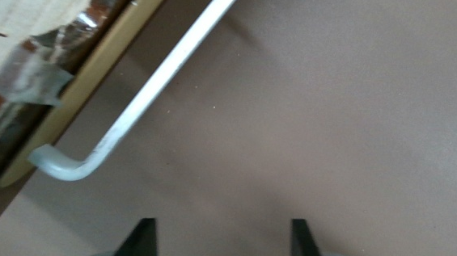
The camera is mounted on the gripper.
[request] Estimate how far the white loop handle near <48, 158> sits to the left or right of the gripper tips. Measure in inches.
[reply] 3.5 inches to the left.
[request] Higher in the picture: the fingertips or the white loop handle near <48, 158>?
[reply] The white loop handle near <48, 158>.
